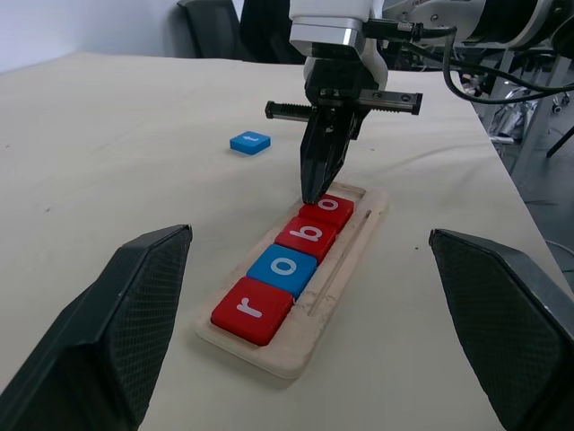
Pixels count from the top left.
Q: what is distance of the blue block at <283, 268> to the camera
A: The depth is 21.0 centimeters.
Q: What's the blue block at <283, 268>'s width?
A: About 3.4 centimeters, judging by the image.
